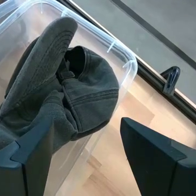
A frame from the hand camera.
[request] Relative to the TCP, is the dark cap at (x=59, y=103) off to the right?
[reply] Nope.
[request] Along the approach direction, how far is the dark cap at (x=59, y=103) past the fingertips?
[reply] 5.9 cm.
